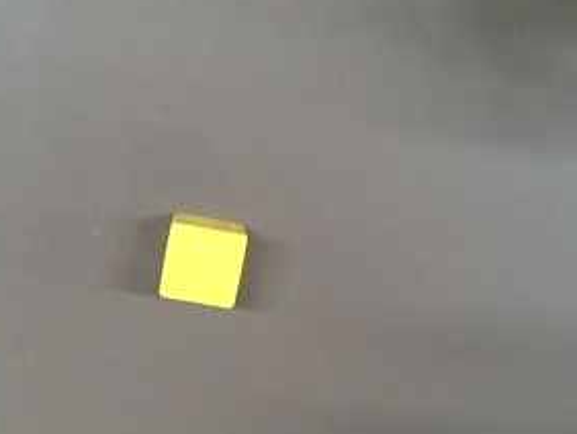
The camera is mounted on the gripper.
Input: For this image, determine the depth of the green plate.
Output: I can't answer that: there isn't a green plate in the photo.
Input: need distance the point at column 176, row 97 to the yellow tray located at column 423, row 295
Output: This photo doesn't show any yellow tray.
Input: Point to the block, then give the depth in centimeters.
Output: column 203, row 263, 49.8 centimeters
